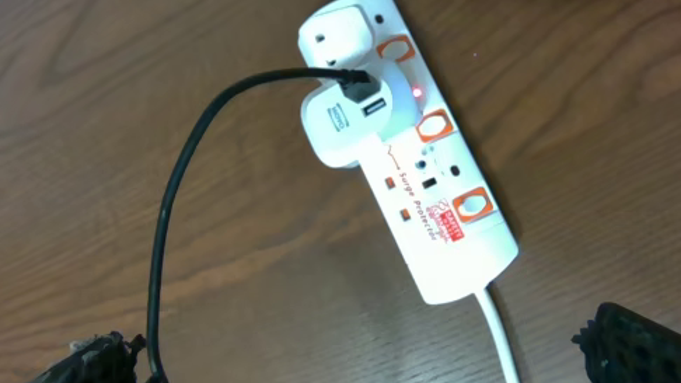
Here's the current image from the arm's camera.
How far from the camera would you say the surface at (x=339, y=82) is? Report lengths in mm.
242 mm

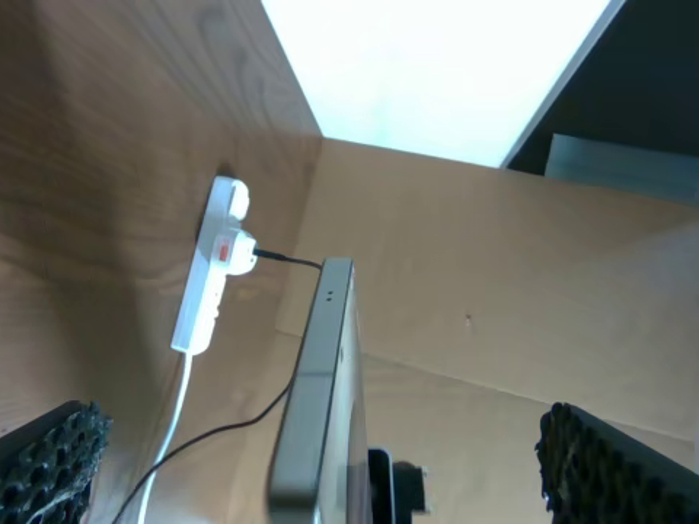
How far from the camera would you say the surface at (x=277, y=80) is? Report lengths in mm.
666 mm

